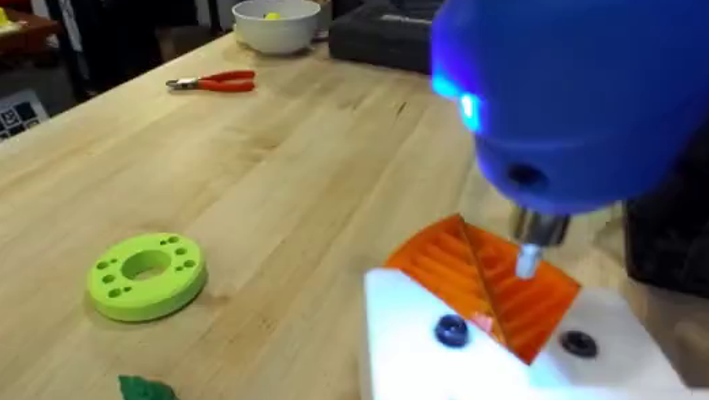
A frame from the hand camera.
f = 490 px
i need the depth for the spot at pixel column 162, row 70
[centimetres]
80.8 centimetres, roughly.

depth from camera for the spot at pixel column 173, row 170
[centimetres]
About 55.0 centimetres.

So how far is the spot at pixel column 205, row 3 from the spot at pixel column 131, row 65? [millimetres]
About 664 millimetres, straight-line.

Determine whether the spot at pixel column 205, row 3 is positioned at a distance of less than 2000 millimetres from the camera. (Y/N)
N

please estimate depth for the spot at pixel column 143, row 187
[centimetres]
About 52.2 centimetres from the camera.

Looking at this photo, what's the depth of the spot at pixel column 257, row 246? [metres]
Somewhere near 0.443 metres.

